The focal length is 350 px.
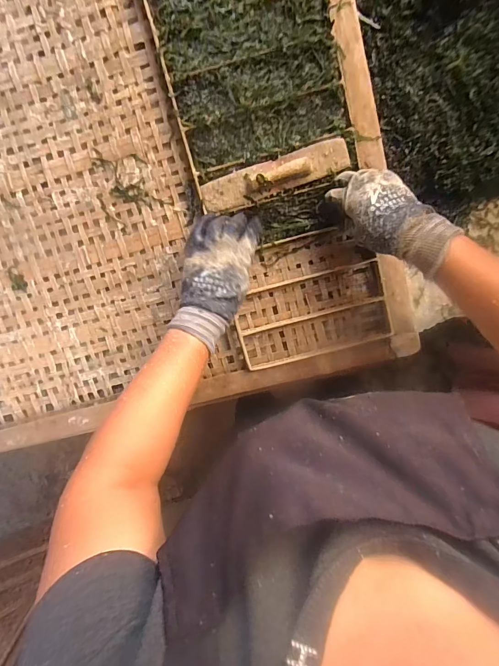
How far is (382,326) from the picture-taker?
54.8 centimetres

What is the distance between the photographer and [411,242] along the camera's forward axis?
0.38 metres

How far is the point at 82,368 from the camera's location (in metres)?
0.58

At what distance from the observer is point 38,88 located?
50.0 cm

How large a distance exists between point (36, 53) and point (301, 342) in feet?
1.87

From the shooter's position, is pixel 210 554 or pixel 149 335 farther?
pixel 149 335

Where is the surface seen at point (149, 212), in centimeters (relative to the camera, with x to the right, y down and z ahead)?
(-15.1, -18.2, 52.5)

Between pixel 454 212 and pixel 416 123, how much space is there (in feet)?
0.52

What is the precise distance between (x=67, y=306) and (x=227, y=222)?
0.30 meters

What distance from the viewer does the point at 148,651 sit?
0.18m

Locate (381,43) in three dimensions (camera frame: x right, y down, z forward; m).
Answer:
(0.224, -0.490, 0.588)

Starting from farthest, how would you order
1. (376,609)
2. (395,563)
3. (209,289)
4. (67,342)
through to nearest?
1. (67,342)
2. (209,289)
3. (395,563)
4. (376,609)

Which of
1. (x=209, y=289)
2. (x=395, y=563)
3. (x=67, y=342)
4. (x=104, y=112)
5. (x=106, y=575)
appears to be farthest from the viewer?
(x=67, y=342)

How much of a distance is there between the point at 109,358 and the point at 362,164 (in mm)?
489

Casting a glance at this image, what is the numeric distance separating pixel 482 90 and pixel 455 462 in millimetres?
579

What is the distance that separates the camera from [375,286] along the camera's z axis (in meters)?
0.54

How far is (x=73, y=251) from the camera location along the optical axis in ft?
1.77

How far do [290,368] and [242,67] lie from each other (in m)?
0.43

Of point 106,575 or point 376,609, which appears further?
point 106,575

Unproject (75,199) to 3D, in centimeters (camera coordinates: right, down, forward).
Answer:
(-26.3, -20.2, 52.4)

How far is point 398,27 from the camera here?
1.884ft

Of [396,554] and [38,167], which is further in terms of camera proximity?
[38,167]

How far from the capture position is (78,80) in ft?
1.62
